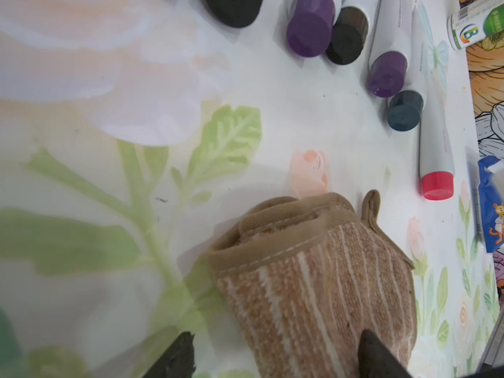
In its own frame, the gripper should go toward the tube at x=390, y=54 by 3.4 inches to the right and 4.0 inches up.
The forward distance from the fingertips along the tool axis to the tube at x=390, y=54 is 6.4 inches.
Measured against the claw, the brown striped cloth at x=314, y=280 lies right.
In this camera frame, the fingers aim at the brown striped cloth once they move up.
